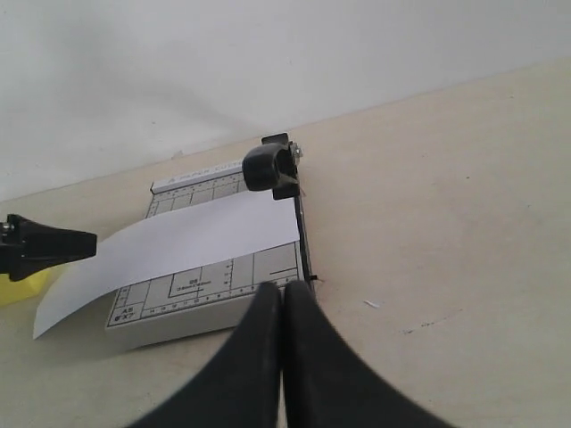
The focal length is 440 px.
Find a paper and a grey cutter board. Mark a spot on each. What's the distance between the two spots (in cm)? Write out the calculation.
Paper: pixel (243, 223), depth ≈ 44.7 cm
Grey cutter board: pixel (205, 299), depth ≈ 37.5 cm
Difference across the image ≈ 6.5 cm
Depth difference = 44.7 - 37.5 = 7.2 cm
Distance = √(difference across the image² + depth difference²) = √(6.5² + 7.2²) = 9.7 cm
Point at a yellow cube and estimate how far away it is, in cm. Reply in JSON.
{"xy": [37, 283], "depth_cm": 51.5}
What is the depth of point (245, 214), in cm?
45.8
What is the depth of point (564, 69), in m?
0.591
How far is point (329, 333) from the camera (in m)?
0.089
